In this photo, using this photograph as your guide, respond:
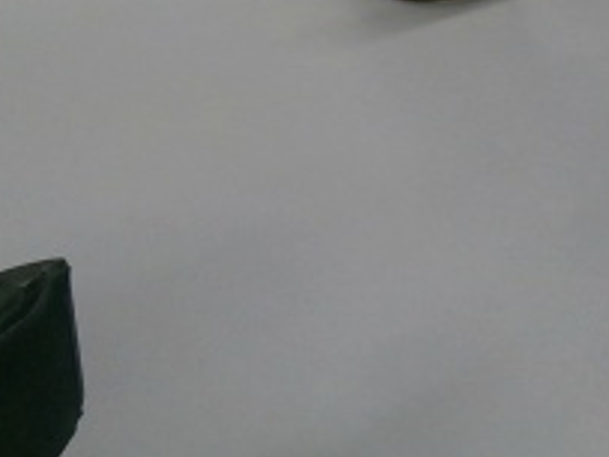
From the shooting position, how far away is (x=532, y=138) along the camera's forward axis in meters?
0.235

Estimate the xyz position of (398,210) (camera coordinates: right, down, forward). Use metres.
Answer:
(0.030, -0.006, 0.202)

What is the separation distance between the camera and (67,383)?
8.4 cm

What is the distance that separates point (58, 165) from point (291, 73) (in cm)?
9.6

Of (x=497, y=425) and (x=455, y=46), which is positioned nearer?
(x=497, y=425)

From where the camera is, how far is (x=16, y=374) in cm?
7.4

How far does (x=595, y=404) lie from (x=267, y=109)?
144mm

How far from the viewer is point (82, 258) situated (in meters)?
0.178

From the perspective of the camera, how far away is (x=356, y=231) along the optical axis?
0.193 meters

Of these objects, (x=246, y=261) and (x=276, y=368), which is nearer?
(x=276, y=368)

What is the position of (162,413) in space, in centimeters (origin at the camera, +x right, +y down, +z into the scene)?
(-3.2, 4.2, 14.6)

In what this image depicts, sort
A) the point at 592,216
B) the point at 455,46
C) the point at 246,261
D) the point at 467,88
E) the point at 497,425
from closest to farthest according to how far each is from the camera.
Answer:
1. the point at 497,425
2. the point at 246,261
3. the point at 592,216
4. the point at 467,88
5. the point at 455,46

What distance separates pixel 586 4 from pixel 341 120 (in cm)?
17.3

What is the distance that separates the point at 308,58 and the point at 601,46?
138 mm

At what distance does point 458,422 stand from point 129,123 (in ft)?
0.474

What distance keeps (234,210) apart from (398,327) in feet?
0.202

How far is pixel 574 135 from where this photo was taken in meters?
0.238

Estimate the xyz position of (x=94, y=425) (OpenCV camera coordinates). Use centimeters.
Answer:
(-4.6, 4.4, 14.3)

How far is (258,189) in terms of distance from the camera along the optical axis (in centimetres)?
20.4

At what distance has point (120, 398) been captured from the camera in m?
0.148

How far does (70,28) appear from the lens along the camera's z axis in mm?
263

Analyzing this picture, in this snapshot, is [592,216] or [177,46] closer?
[592,216]

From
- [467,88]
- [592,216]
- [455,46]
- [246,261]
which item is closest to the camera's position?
[246,261]
